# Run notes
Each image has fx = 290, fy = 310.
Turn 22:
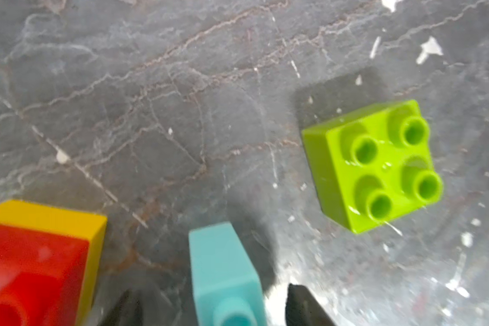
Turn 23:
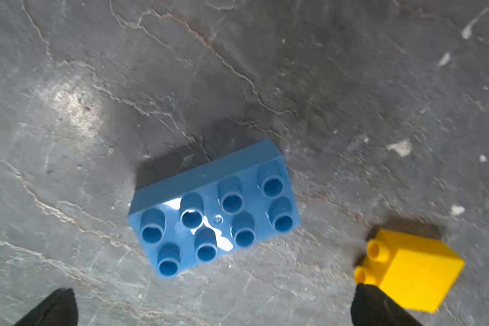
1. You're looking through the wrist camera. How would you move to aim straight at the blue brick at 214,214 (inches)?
0.0 inches to the left / 0.6 inches up
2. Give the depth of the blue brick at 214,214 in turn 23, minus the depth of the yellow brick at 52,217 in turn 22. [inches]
1.0 inches
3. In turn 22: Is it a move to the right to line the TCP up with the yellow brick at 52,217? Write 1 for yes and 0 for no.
0
